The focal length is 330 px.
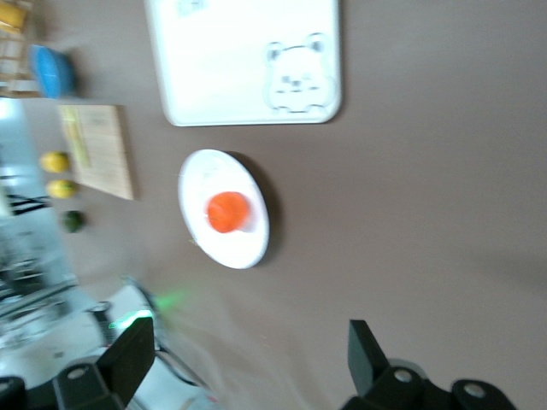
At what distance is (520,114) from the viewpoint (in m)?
0.313

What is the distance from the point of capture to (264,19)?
1.511ft

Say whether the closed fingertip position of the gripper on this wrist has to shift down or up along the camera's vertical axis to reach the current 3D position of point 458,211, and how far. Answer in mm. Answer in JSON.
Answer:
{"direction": "up", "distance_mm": 54}

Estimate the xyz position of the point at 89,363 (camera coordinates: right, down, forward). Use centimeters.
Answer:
(-6.4, 5.4, 11.2)

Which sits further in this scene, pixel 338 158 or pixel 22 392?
pixel 338 158

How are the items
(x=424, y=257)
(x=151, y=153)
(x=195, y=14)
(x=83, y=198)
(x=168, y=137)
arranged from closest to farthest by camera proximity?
(x=424, y=257)
(x=195, y=14)
(x=168, y=137)
(x=151, y=153)
(x=83, y=198)

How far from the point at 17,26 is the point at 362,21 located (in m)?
1.010

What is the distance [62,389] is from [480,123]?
1.273 ft

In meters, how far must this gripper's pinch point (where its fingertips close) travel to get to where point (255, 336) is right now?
0.582

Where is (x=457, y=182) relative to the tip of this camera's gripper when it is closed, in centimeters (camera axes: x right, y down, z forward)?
(21.3, -8.6, 20.1)

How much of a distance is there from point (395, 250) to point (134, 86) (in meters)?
0.637

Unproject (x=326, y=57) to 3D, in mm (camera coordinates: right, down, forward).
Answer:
(65, -189, 418)

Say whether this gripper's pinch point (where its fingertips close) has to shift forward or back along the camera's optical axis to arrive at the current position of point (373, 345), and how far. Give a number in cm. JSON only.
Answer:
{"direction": "back", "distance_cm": 4.0}

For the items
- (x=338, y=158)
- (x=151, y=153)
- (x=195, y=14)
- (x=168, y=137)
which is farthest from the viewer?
(x=151, y=153)

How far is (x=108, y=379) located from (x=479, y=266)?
39.1 centimetres

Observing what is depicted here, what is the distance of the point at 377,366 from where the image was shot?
0.370 ft

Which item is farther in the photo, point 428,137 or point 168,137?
point 168,137

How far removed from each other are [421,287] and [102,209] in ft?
3.172

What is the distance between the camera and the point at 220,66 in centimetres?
53.7

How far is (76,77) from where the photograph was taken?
89.5 cm

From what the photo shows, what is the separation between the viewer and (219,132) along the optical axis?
0.591 m

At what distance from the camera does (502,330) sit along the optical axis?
1.243 ft

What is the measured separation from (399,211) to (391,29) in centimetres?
21.2

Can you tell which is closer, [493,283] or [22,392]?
[22,392]

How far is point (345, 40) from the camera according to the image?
15.75 inches

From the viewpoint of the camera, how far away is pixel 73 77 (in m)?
0.893

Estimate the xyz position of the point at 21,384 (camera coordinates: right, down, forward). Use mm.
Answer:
(-83, 58, 107)
